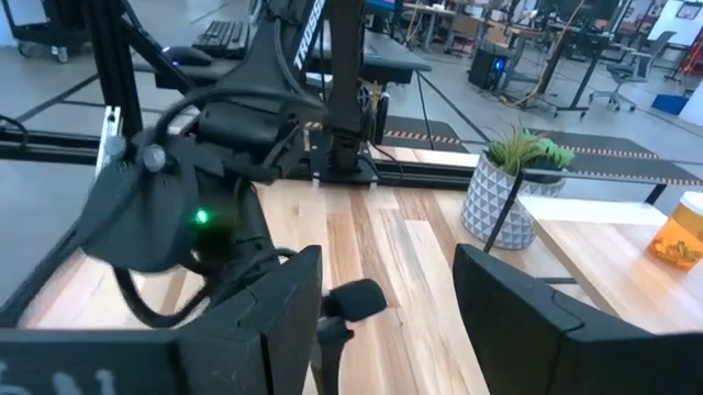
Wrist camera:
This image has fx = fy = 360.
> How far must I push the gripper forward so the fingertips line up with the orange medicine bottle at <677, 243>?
21.5 cm
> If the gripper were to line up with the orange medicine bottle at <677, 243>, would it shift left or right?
Right
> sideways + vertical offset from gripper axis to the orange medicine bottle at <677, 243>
Right by 30.2 cm and down by 10.8 cm
